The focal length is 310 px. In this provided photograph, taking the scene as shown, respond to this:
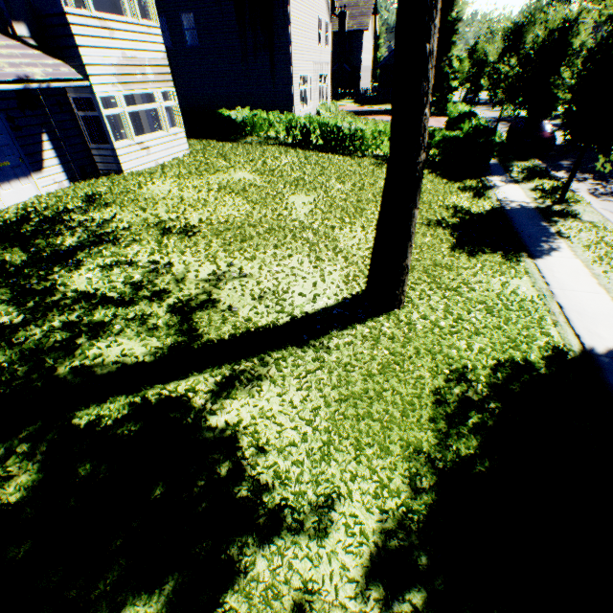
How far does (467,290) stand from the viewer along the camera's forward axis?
712 centimetres

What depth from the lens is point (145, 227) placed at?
828 centimetres

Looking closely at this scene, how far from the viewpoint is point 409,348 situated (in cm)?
550

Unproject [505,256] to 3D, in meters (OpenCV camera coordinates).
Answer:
(5.59, -1.41, 8.62)

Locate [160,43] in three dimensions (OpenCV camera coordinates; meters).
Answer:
(-5.71, -10.27, 11.98)

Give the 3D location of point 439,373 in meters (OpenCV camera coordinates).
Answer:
(2.21, 1.11, 5.10)

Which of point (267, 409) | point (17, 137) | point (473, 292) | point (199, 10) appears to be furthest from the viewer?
point (199, 10)

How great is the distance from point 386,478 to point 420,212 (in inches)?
372

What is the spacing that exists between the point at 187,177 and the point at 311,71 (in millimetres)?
16519

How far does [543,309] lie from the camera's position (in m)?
6.70

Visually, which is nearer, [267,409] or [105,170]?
[267,409]

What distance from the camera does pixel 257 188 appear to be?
11.2 metres

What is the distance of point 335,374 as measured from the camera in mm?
4816

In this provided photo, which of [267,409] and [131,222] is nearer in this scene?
[267,409]

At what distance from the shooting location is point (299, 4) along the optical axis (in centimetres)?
1828

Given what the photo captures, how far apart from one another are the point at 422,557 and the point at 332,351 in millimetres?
2873

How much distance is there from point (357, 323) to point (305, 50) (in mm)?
22393

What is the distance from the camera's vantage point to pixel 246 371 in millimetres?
4734

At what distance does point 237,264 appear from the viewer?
7.16m

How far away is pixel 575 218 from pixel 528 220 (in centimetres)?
161

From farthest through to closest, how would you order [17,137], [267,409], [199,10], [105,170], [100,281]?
[199,10], [105,170], [17,137], [100,281], [267,409]

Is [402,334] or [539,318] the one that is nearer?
[402,334]

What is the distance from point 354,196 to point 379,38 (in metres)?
66.2
